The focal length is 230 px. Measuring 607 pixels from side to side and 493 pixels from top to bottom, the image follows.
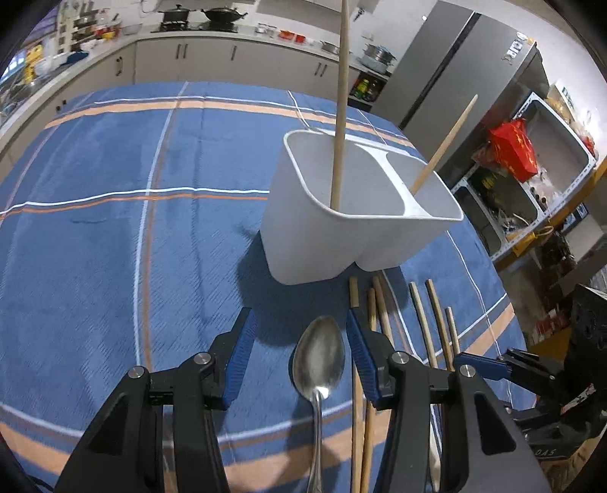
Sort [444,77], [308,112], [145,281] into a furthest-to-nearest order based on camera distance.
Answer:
[444,77] > [308,112] > [145,281]

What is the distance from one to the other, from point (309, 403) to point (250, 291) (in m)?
0.092

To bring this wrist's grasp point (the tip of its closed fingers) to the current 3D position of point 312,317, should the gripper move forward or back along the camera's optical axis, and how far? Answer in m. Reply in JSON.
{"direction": "forward", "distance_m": 0.043}

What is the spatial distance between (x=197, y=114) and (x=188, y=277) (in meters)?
0.255

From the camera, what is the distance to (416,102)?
49.32 inches

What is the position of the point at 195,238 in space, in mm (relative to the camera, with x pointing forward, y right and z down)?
(172, -85, -11)

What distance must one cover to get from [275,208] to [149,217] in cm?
11.3

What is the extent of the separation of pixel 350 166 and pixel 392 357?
133 millimetres

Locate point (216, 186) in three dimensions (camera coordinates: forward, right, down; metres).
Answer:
(0.208, -0.083, -0.064)

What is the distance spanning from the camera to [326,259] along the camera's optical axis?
0.148 meters

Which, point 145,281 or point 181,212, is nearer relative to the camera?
point 145,281

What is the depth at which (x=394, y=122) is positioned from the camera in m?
1.487

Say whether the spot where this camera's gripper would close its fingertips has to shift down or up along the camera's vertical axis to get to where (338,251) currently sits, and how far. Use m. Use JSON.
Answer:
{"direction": "up", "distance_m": 0.036}

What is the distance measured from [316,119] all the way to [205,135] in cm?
21.6

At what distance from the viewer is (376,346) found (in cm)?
8.8

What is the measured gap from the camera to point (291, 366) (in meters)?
0.147

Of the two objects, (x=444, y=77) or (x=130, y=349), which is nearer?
(x=130, y=349)

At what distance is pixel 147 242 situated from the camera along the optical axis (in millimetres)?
154

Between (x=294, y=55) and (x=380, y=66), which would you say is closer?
(x=294, y=55)

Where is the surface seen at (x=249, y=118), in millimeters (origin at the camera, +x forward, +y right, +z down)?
(302, -80, -201)

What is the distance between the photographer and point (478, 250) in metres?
0.345

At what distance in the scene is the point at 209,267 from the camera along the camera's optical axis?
6.46 inches

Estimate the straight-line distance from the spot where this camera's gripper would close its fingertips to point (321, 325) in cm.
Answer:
2.7

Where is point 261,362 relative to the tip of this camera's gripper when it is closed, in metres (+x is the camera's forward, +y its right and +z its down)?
(0.011, -0.027, 0.038)

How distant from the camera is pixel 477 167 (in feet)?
3.889

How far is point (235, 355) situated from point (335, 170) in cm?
13.0

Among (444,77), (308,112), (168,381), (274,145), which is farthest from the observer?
(444,77)
